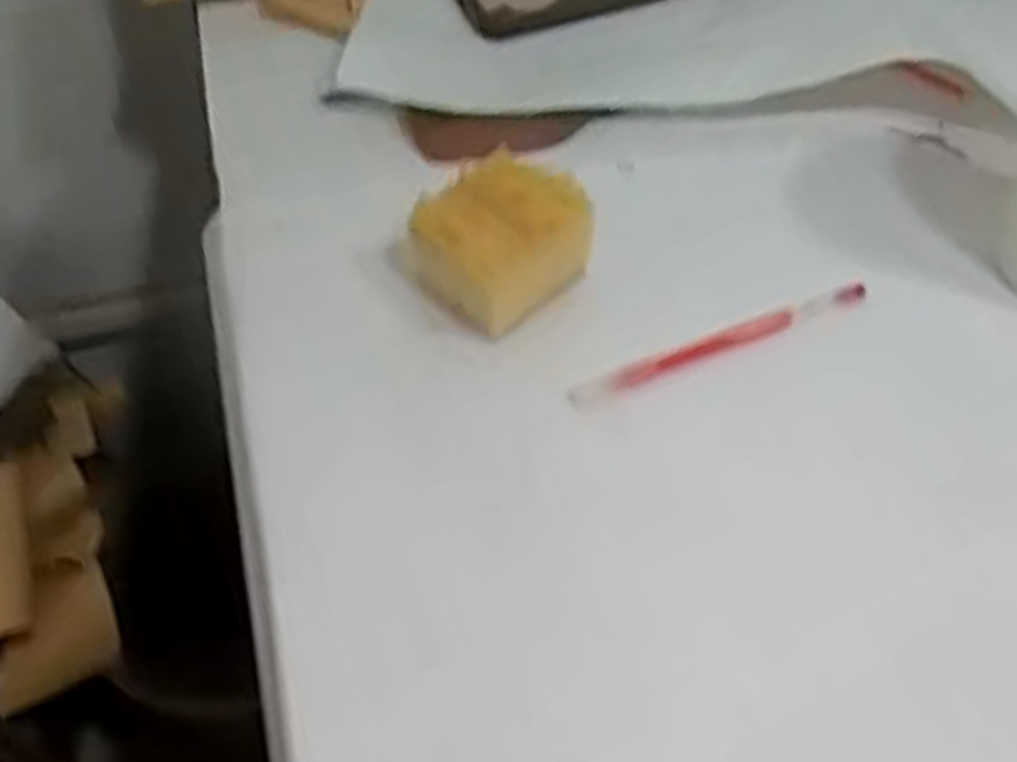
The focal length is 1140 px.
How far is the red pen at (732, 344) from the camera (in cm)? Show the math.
Edges: (570, 401), (866, 288)
Real size across the line of sight ~ 13.7 cm
Size in the image = sqrt((866 - 570)**2 + (401 - 288)**2) = 317 px
Distance = focal length * real size / size in the image = 1140 * 13.7 / 317 = 49.3 cm
